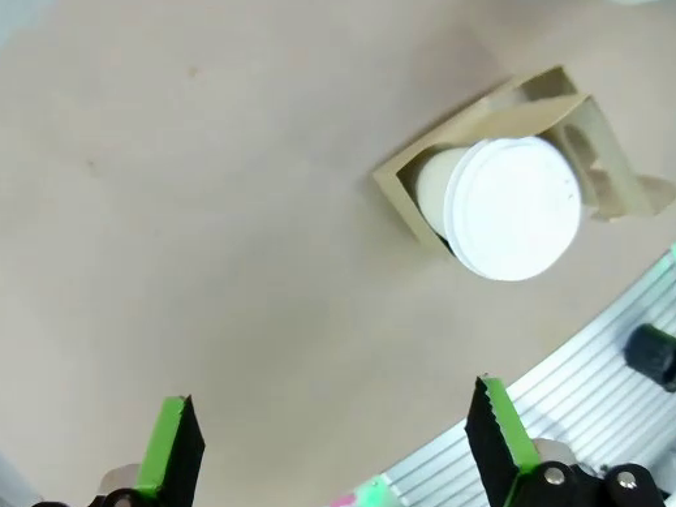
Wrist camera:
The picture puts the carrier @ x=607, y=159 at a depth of 9.3 in.
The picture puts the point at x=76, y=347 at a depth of 16.5 in.
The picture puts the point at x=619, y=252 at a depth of 18.7 in.
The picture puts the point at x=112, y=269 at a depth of 16.3 in.
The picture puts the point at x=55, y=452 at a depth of 17.1 in.
